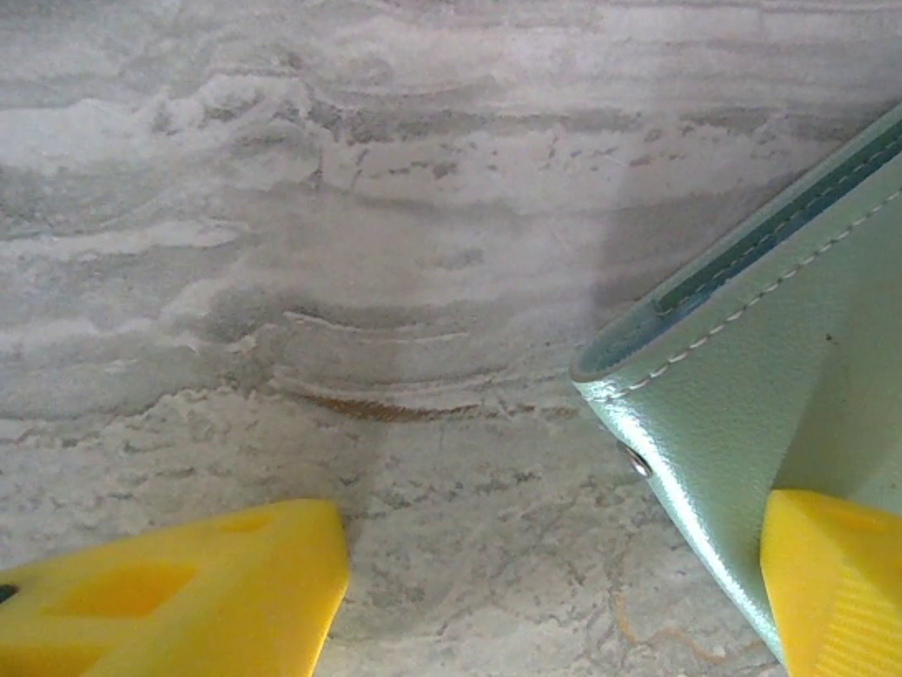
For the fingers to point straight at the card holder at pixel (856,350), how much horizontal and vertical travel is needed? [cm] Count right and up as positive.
(+4.2, +2.6)

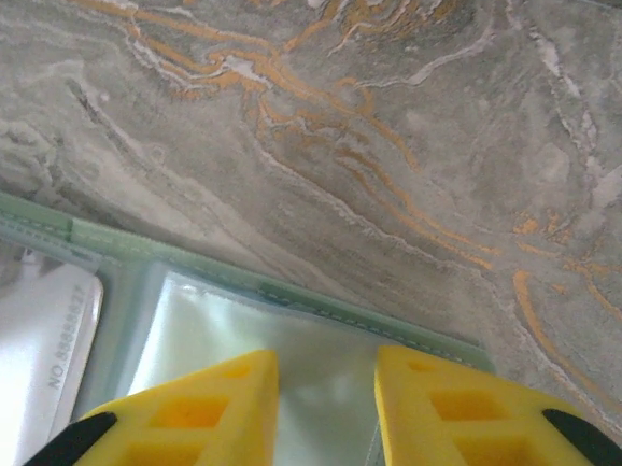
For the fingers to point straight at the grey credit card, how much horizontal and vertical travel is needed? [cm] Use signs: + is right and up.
(-6.7, +1.1)

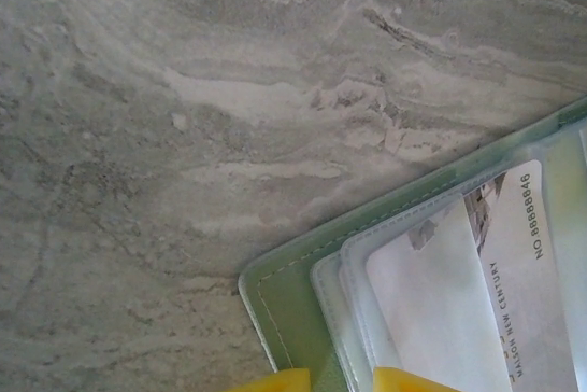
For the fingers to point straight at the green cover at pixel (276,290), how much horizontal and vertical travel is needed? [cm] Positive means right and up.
(-1.4, +2.2)

